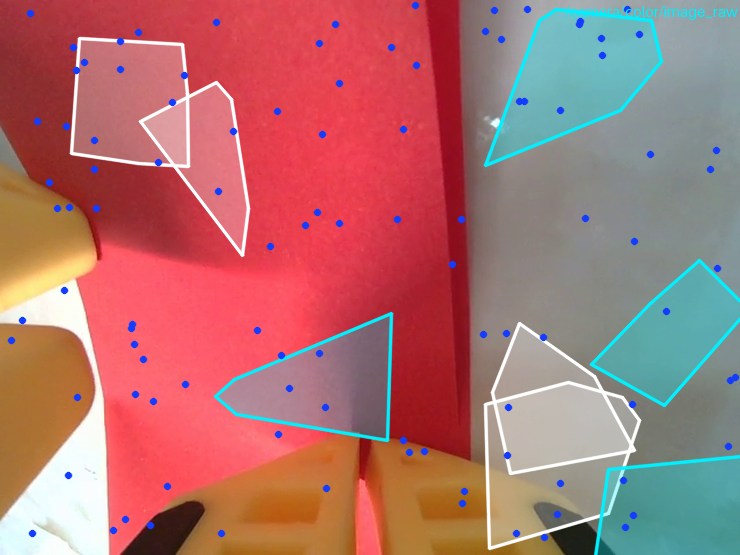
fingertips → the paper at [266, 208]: 54mm.
